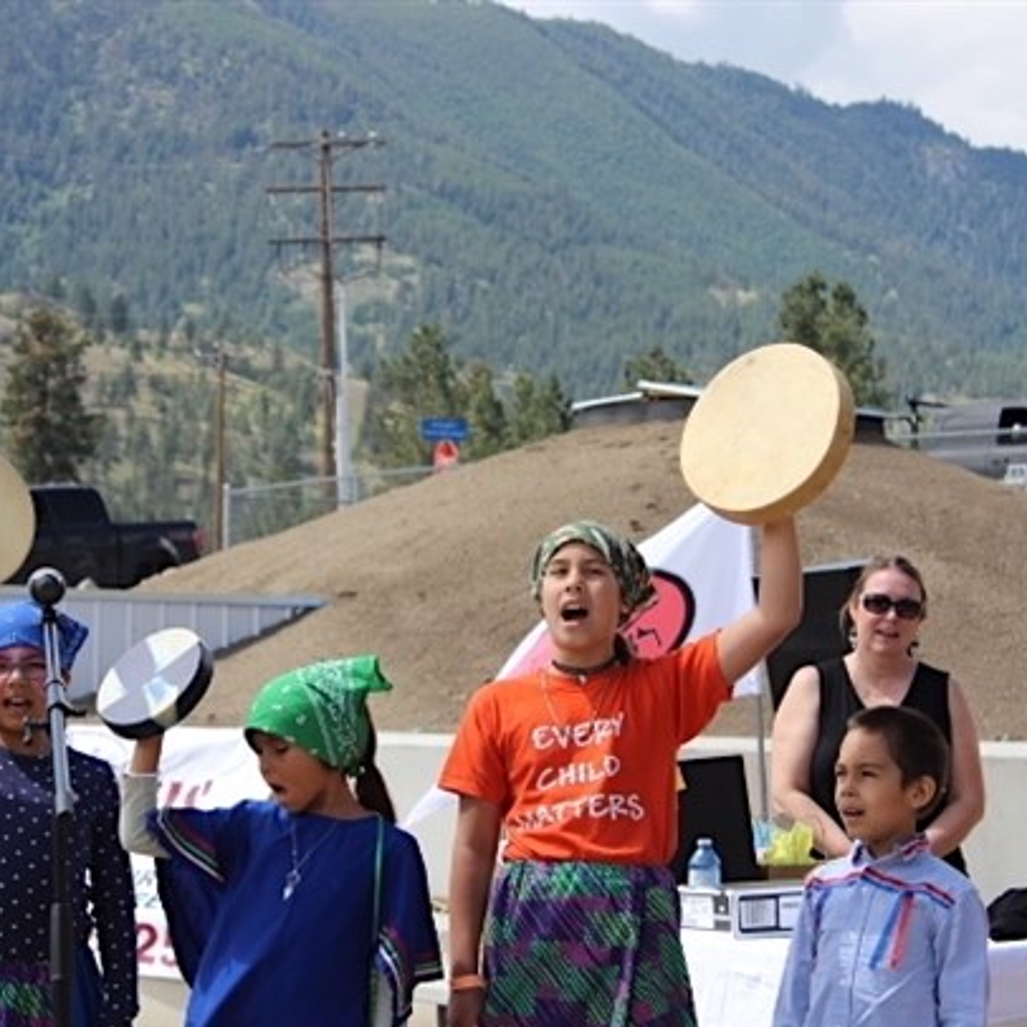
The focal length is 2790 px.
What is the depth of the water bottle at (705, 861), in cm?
789.5
